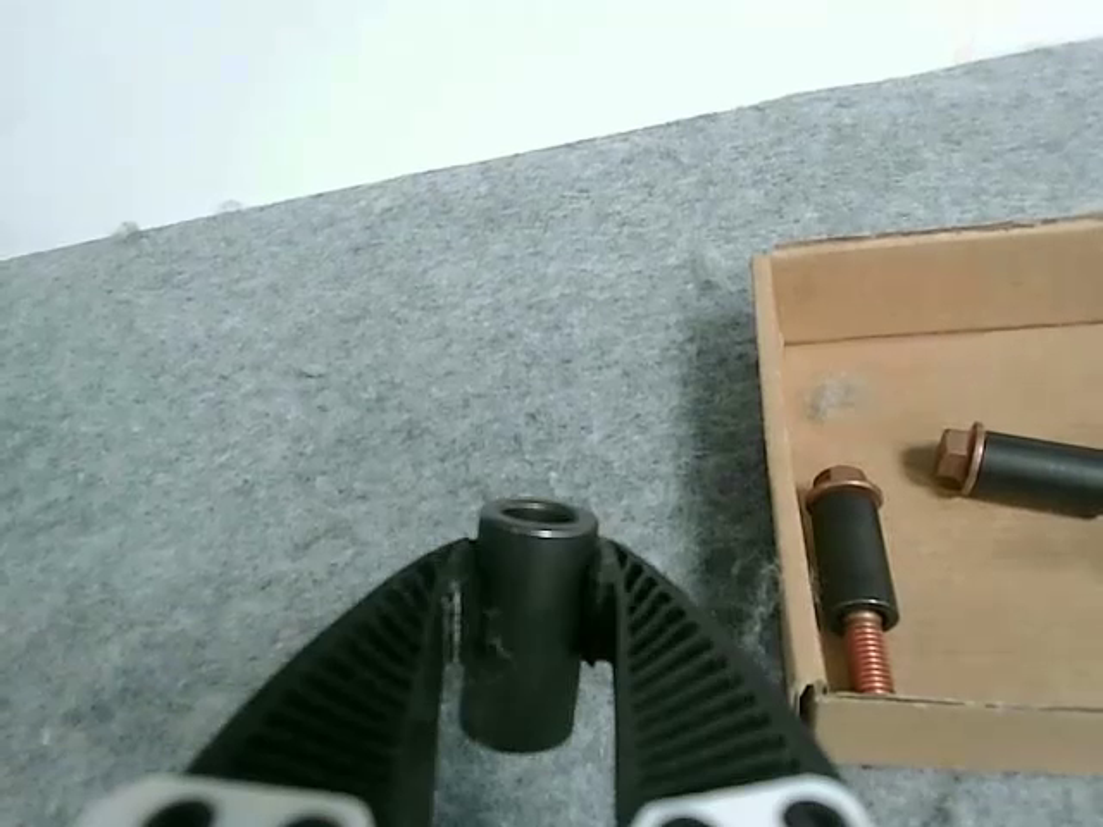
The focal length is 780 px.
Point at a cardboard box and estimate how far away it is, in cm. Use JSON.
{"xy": [898, 340], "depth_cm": 27.3}
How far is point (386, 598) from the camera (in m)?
0.106
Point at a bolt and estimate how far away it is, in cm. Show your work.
Location: (859, 610)
Endpoints: (820, 586), (890, 576)
Apparent size = √((890 - 820)² + (586 - 576)²) = 71 px
Physical size ≈ 1.7 cm
Depth = focal length × physical size / apparent size = 780 × 1.7 / 71 = 18.7 cm
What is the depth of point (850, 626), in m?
0.187
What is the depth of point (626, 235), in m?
0.353
